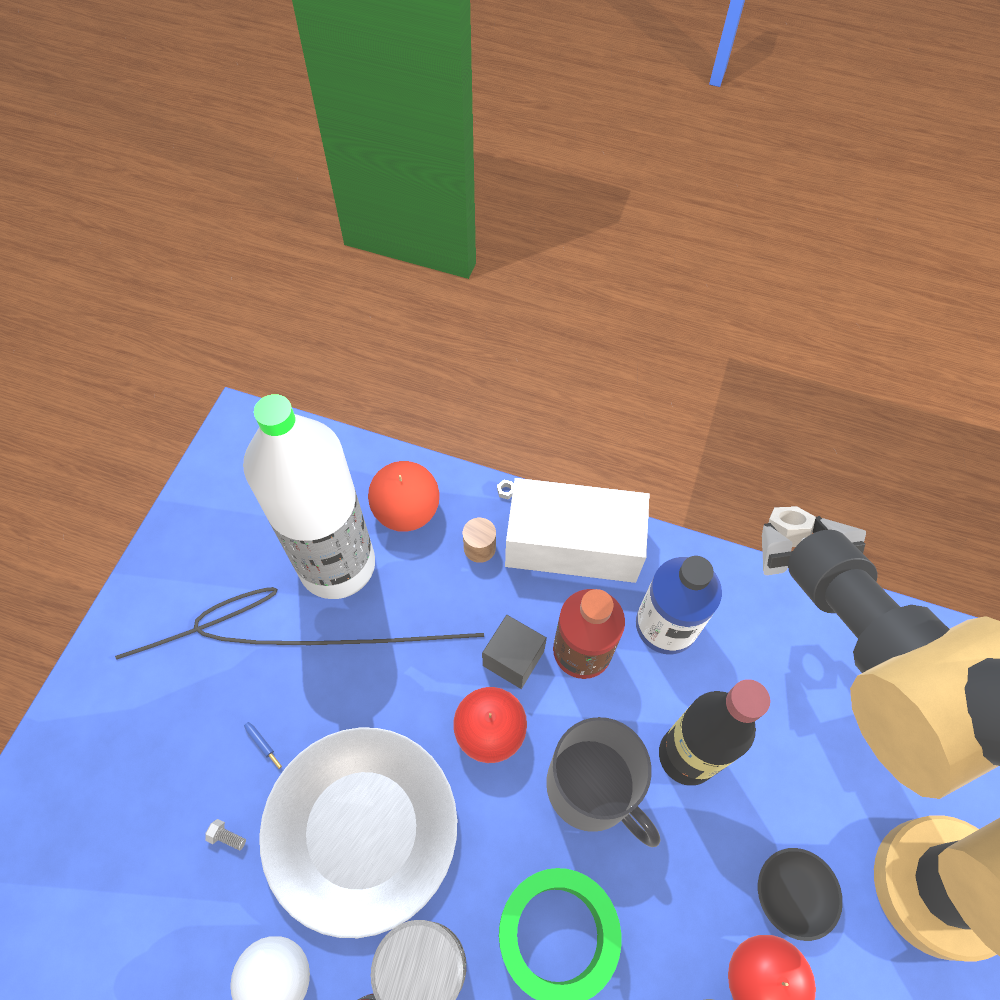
Give the 3D distance separating the bottle near 678,604 and the block near 513,651. Measure in cm. 17.4
What's the straight distance from the point at 377,422 over to the mug near 601,778 in cm? 120.6
Range to the plate near 358,832 in cm? 80.6
Give the 3D distance separating the point at 409,526 and the plate near 358,832. Measure in cm. 31.8
I want to know how far the mug near 601,778 is from the camera. Measure in cm. 83.2
Please compute the straight-line distance between the point at 880,269 and the point at 669,563. Measure in cm. 165.1
Please give distance of the point at 538,557 from the point at 388,445. Measure in cm. 24.6
